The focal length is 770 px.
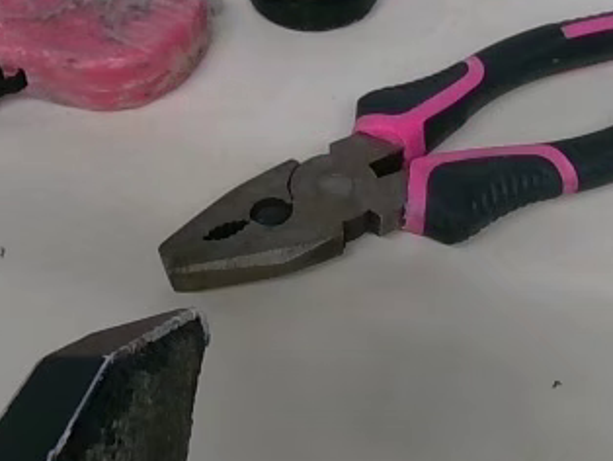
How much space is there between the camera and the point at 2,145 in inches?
8.97

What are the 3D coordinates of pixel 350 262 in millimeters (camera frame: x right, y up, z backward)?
(11, -8, -194)

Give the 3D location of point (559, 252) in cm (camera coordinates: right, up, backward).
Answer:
(6.5, -0.6, -19.2)

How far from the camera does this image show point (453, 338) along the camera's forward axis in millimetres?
177

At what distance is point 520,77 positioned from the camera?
222 millimetres

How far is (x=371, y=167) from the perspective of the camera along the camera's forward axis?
0.197 meters

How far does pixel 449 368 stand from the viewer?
17.2 cm

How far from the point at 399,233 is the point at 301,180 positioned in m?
0.029

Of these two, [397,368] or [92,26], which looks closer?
[397,368]

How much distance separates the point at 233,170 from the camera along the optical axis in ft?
0.715

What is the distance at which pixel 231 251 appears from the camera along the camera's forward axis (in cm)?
18.1

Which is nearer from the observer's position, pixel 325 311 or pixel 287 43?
pixel 325 311

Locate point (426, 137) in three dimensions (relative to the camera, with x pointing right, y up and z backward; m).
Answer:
(0.032, 0.025, -0.203)

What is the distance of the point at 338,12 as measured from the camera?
0.815ft

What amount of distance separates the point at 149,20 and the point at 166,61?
14 mm

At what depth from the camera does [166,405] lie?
0.289 ft

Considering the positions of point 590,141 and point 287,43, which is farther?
point 287,43

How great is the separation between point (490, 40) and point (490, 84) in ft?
0.138

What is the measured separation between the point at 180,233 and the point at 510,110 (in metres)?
0.107

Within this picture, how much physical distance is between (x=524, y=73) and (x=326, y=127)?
60 mm

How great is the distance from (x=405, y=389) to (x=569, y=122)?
0.105 m
